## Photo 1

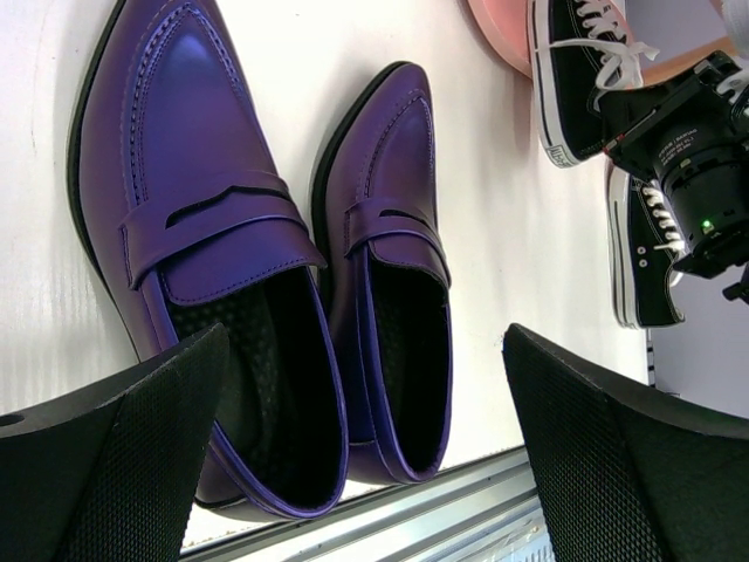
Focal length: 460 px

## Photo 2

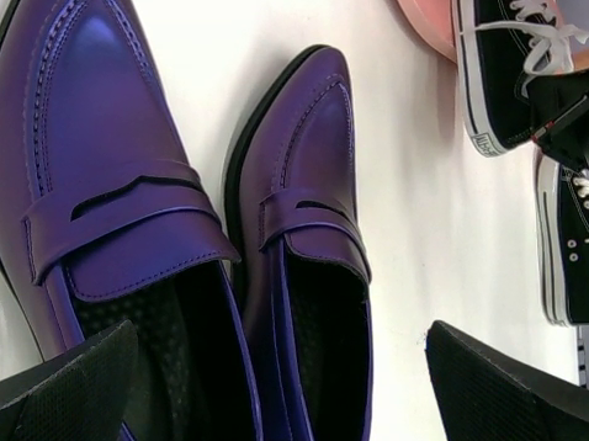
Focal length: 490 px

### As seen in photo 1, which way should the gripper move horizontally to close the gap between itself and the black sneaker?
right

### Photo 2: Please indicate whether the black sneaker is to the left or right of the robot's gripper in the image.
right

